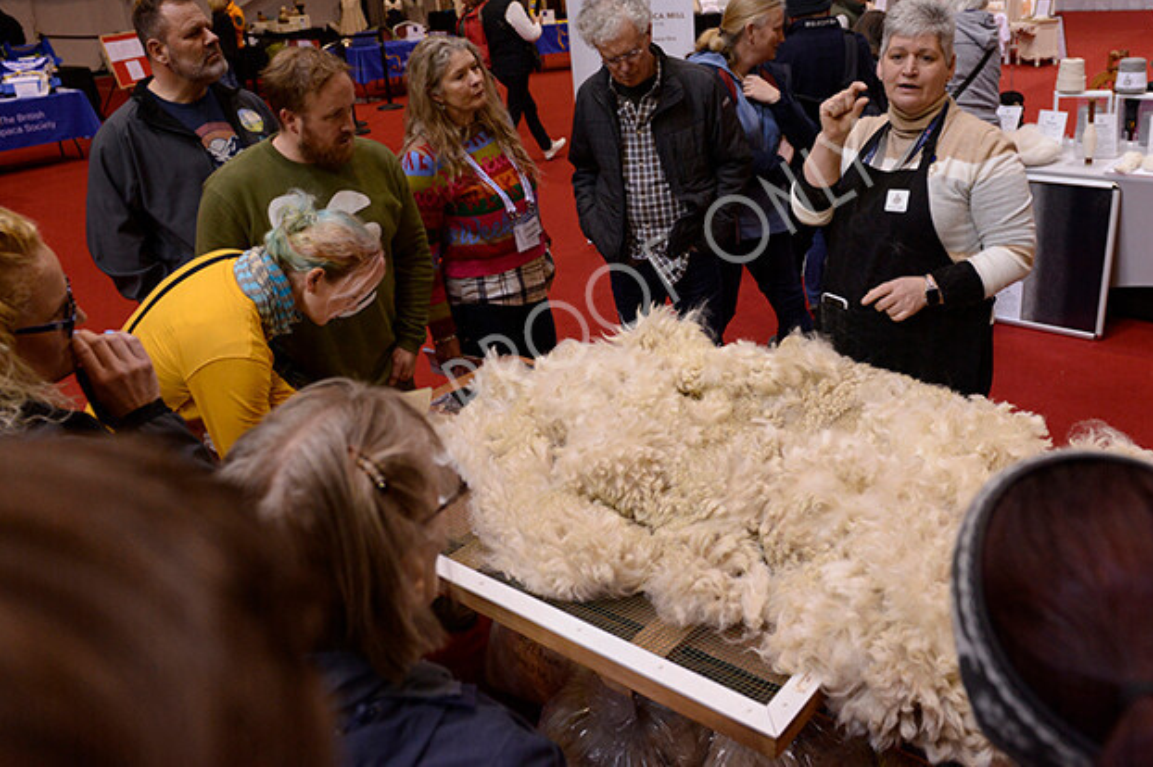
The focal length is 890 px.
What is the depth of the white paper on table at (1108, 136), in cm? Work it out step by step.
Opposite edges: (1106, 112), (1107, 159)
Physical size ≈ 22.7 cm
Size in the image = √((1107 - 1106)² + (159 - 112)²) = 47 px
Depth = focal length × physical size / size in the image = 890 × 22.7 / 47 = 429.9 cm
